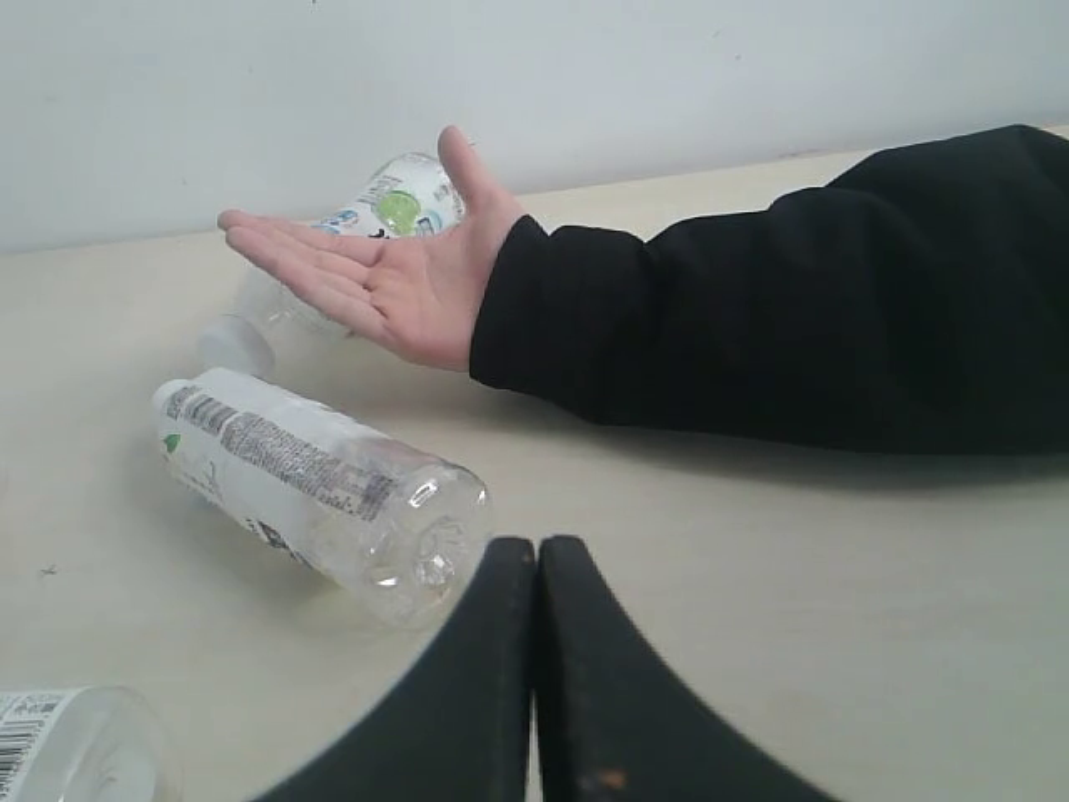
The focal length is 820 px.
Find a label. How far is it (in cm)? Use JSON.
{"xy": [251, 443], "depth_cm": 34.2}
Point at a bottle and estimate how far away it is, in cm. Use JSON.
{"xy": [388, 518], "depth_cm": 29.4}
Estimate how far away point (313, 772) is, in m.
0.06
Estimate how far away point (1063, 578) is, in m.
0.31
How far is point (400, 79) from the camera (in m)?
0.63
